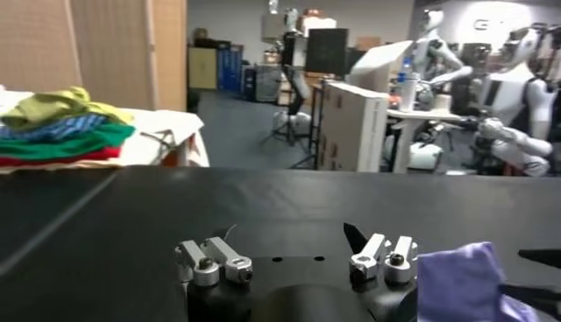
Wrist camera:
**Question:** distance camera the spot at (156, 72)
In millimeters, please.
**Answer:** 1967mm.

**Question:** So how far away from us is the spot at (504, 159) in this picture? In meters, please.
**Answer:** 1.814m.

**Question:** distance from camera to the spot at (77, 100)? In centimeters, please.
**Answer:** 64.2cm.

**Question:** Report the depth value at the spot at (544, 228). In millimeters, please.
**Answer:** 476mm.

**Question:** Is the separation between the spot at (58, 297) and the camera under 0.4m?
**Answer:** Yes.

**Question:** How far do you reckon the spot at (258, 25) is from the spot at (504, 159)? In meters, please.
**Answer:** 6.624m.

